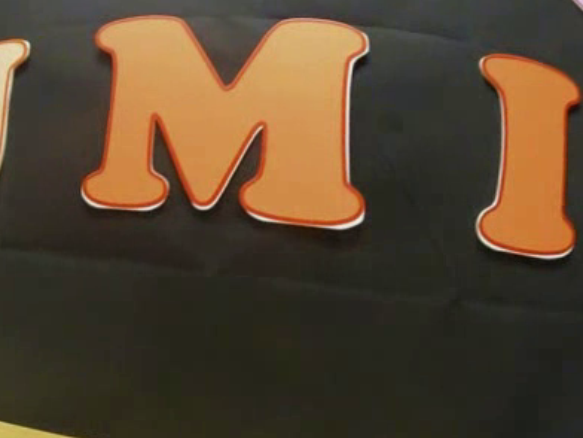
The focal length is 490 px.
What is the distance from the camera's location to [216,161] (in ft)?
1.92

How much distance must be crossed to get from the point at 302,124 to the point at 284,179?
0.08 metres

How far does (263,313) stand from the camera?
0.58 m

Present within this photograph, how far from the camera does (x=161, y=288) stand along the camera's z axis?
0.58 meters

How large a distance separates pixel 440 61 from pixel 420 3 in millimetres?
109

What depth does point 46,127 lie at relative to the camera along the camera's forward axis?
594 mm

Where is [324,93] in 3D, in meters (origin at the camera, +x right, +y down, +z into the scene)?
(0.051, -0.180, 0.587)

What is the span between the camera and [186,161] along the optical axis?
1.921 ft

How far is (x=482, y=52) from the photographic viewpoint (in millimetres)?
594

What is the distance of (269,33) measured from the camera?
59.5cm

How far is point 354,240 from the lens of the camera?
0.58 meters

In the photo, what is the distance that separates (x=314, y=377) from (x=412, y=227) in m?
0.25

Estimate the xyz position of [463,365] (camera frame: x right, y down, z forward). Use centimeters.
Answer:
(23.9, 19.9, 57.5)

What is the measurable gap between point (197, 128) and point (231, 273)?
0.21 metres

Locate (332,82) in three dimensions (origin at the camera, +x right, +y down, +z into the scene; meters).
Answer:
(0.062, -0.196, 0.588)

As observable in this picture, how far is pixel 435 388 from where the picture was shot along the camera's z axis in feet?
1.89

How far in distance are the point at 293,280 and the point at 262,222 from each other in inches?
3.48

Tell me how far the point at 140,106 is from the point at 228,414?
0.48 meters
